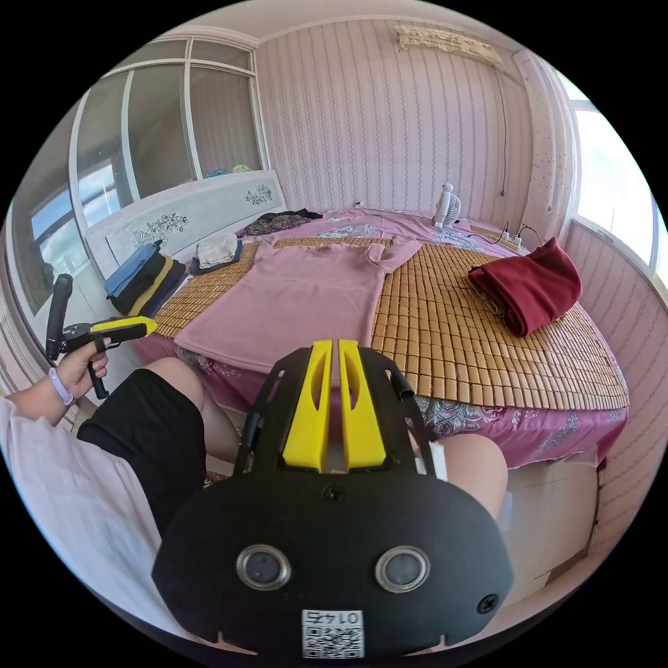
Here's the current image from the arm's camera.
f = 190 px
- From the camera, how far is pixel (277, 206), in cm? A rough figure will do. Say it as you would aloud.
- One hundred ninety-two centimetres
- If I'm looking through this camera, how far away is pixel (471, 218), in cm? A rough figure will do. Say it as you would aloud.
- One hundred fifty-six centimetres
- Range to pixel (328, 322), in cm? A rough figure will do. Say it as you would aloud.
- Fifty centimetres
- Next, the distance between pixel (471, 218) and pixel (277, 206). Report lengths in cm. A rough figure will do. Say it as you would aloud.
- Two hundred twenty centimetres
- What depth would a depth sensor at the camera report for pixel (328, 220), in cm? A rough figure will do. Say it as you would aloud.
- One hundred forty-nine centimetres
